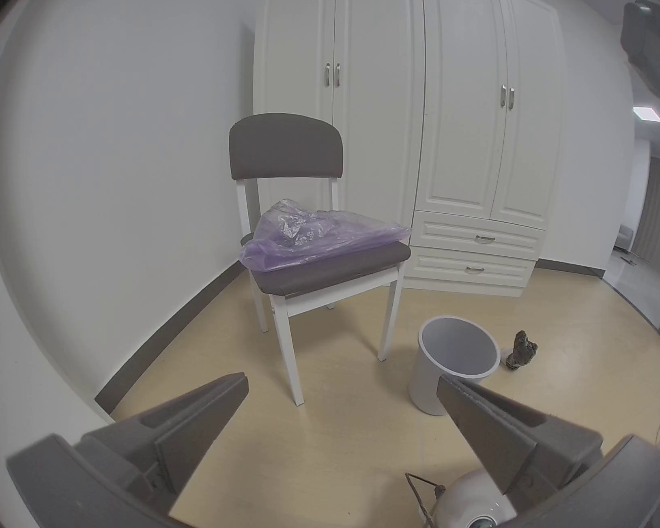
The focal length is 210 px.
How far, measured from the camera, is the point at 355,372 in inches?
26.30

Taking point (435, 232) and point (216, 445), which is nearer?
point (216, 445)

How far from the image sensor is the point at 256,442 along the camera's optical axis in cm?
44.3

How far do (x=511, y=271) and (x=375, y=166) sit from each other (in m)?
0.95

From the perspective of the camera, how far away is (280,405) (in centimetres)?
55.4

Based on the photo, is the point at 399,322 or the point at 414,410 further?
the point at 399,322

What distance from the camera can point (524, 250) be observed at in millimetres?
882

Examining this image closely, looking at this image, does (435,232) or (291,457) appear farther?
(435,232)

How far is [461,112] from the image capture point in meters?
0.70

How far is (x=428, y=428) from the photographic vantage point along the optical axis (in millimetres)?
463

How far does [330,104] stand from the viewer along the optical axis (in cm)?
81.3

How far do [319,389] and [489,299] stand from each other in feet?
3.49

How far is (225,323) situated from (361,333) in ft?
2.02

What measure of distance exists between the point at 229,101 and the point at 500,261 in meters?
1.78

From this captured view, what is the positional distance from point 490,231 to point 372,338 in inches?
31.47

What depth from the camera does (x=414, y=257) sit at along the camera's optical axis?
3.465 feet

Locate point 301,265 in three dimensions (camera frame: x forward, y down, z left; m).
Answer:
(0.416, 0.003, 0.056)

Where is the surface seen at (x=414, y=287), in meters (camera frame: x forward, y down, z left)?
(1.139, 0.133, -0.483)

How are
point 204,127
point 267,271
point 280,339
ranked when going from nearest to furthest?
1. point 267,271
2. point 280,339
3. point 204,127

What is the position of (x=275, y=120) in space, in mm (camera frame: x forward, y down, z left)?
(570, -445, 170)

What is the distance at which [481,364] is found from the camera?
18.50 inches

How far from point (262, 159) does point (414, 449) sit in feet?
3.06

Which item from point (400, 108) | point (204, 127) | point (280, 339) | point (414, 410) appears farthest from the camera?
point (204, 127)
